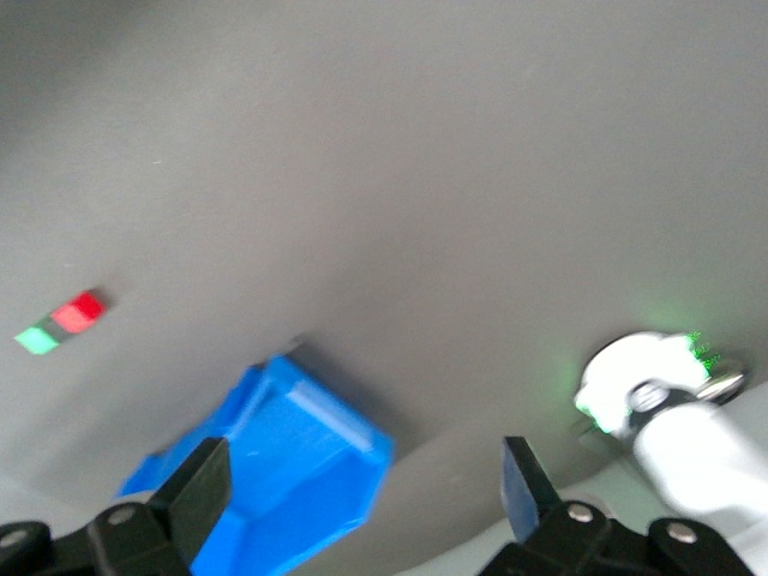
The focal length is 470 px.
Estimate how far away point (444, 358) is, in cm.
73.0
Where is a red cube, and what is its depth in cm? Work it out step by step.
Pixel: (78, 315)
Edges: (71, 301), (87, 326)
Span in the image = sqrt((87 - 71)^2 + (326 - 301)^2) = 30 px
Actual span ≈ 3.9 cm
Depth = focal length * actual span / span in the image = 470 * 3.9 / 30 = 61.1 cm
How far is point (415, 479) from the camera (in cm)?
86.8
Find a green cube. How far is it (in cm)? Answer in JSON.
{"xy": [33, 339], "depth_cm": 62.2}
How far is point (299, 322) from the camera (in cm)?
68.1
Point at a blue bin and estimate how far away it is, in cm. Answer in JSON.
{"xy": [310, 461], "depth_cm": 81.8}
